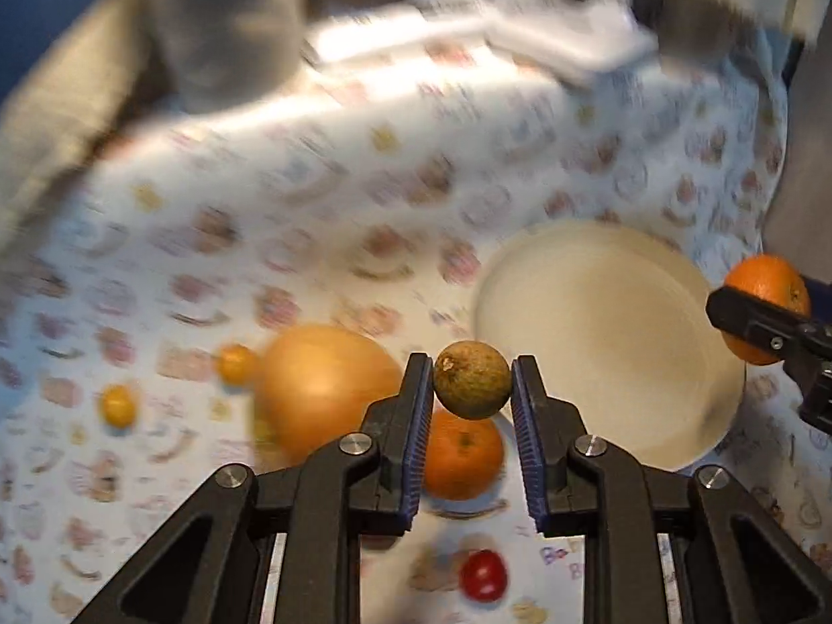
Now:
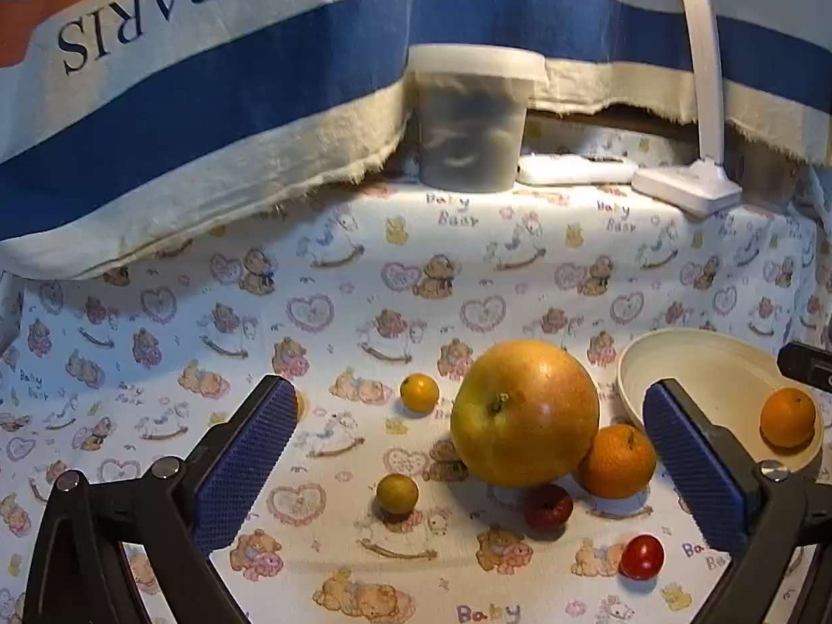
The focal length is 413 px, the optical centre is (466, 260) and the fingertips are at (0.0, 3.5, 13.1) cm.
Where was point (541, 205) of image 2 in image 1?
[328, 110]
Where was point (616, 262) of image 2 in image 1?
[458, 159]
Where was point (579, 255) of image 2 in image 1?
[397, 161]
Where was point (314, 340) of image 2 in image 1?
[125, 322]
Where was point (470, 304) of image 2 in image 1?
[267, 246]
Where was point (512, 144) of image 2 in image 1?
[281, 32]
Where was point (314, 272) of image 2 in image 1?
[89, 260]
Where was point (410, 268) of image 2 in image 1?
[176, 228]
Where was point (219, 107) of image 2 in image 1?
out of view
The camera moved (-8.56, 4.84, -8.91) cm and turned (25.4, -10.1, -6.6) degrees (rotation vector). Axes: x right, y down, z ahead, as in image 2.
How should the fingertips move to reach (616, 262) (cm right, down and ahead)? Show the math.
Same point in image 1: (458, 159)
Lens distortion: small
With the camera's turn undone = (458, 159) rotated by (-25.4, 10.1, 6.6) degrees = (533, 349)
Parallax in y = 349 - 262 = 87 px
Pixels from centre = 349 - 260 = 89 px
Depth = (focal length · move down - pixels from centre · move ahead) / parallax = (413 · 4.84 - 89 · (-8.91)) / 87 = (1998.92 - (-792.99)) / 87 = 2791.91 / 87 = 32.1 cm
Right of the camera ≈ 12.2 cm
Down from the camera ≈ 0.2 cm
Offset = (right, down, depth) - fingertips = (12.2, 0.2, 32.1) - (0.0, 3.5, 13.1) = (12.2, -3.3, 19.0) cm
Is that point where the fingertips would close? no
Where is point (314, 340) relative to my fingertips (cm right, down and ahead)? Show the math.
Same point in image 1: (125, 322)
Lens distortion: too large to triangulate
Depth ≈ 29.8 cm
Right of the camera ≈ -11.7 cm
Down from the camera ≈ 6.2 cm
Offset = (right, down, depth) - fingertips = (-11.7, 6.2, 29.8) - (0.0, 3.5, 13.1) = (-11.7, 2.7, 16.7) cm
Is that point where the fingertips would close? no
